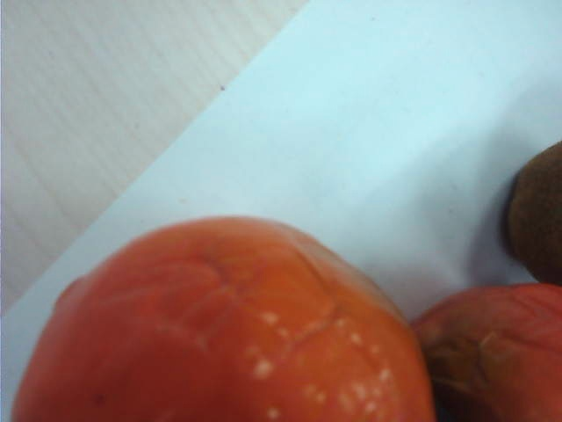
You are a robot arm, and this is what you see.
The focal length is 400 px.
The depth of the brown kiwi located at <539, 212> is 5.3 inches.
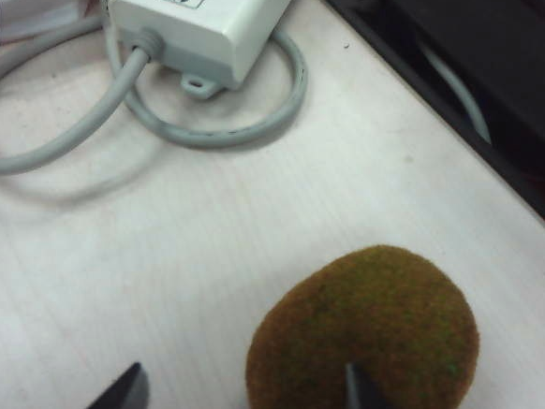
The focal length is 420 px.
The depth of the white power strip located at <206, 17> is 6.8 inches.
